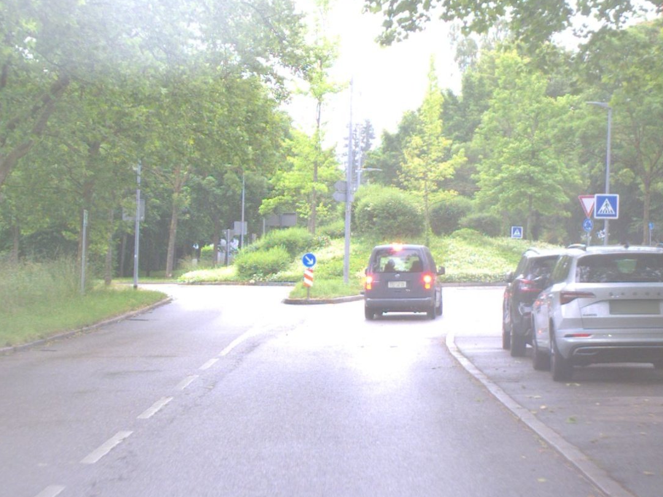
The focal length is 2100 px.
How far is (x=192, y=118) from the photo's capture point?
54225 mm

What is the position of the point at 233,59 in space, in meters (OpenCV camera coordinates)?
(-2.46, -4.73, 52.90)

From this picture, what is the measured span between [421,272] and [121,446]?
34.4m

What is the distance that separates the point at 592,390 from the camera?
2259 centimetres

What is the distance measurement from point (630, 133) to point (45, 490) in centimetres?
6159

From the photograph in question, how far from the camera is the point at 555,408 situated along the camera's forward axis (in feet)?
64.9

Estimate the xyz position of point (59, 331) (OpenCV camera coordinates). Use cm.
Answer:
(-487, 148, 3764)

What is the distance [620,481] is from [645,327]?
10637 millimetres

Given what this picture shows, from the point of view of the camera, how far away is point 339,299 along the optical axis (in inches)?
2409

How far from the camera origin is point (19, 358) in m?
30.3

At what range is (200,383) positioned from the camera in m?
24.6

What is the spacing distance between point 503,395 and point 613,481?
856cm

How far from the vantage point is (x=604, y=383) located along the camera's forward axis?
23.9m

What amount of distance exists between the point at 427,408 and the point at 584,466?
5521mm

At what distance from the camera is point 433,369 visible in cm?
2720

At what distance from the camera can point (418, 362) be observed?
2876 cm

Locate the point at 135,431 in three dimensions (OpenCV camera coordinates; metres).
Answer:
(-1.68, 1.55, 17.97)
